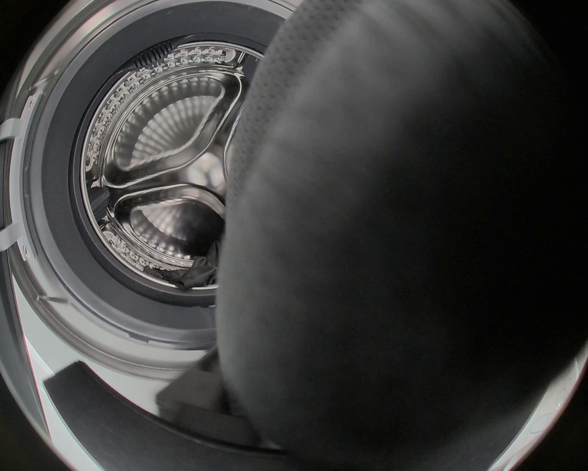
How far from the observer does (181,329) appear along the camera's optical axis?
4.66 inches

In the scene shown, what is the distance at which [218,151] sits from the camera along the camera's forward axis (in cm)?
30.8

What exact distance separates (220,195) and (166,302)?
272 millimetres

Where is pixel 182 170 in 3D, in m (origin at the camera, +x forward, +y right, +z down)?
(0.287, -0.239, -0.139)

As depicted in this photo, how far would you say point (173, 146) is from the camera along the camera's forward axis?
0.861 ft

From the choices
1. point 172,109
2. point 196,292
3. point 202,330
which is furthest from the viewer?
point 172,109

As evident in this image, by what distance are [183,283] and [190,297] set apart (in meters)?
0.021

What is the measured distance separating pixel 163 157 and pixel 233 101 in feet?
0.675

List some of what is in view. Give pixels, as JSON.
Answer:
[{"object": "dark cloth", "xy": [398, 246]}]

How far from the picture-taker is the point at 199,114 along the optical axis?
0.880 ft

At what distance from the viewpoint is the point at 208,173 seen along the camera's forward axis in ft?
1.045

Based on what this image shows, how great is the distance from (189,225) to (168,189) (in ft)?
0.330

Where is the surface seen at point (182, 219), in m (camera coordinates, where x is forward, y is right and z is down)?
(0.334, -0.267, -0.038)

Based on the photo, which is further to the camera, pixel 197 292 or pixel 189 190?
pixel 189 190

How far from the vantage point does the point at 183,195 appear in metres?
0.310

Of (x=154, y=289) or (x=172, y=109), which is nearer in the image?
(x=154, y=289)

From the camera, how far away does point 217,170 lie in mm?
325

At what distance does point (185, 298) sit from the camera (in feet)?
0.534
